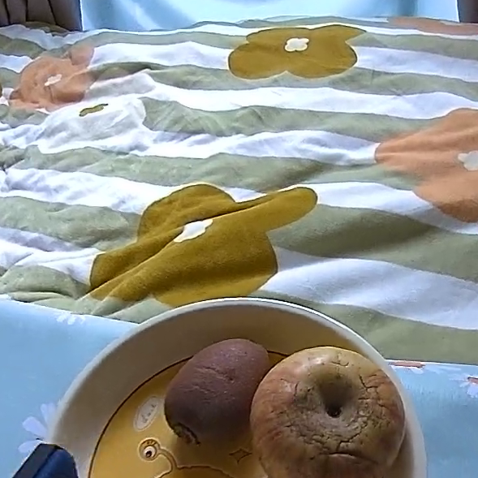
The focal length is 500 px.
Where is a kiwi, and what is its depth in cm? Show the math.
Pixel: (210, 394)
Edge pixels: (194, 443), (233, 339)
Size in the image = sqrt((233 - 194)^2 + (443 - 339)^2) = 111 px
Real size: about 6.0 cm
Distance from the camera = focal length * real size / size in the image = 500 * 6.0 / 111 = 27.0 cm
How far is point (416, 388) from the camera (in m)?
0.285
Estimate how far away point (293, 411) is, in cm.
20.8
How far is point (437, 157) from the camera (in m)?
0.680
